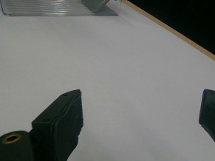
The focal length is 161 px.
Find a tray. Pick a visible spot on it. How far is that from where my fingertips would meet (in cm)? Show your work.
Where the fingertips would meet: at (139, 97), depth ≈ 11.2 cm
Tray: at (55, 7), depth ≈ 33.9 cm
Forward = object depth - fingertip depth = 33.9 - 11.2 = 22.7 cm
Right of the fingertips ≈ -16.0 cm
Down from the fingertips ≈ -17.8 cm
Total distance = √(forward² + right² + down²) = √(22.7² + (-16.0)² + (-17.8)²) = 33.0 cm
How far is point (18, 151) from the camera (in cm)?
5.3
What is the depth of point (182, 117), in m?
0.22
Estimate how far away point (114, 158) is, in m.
0.15
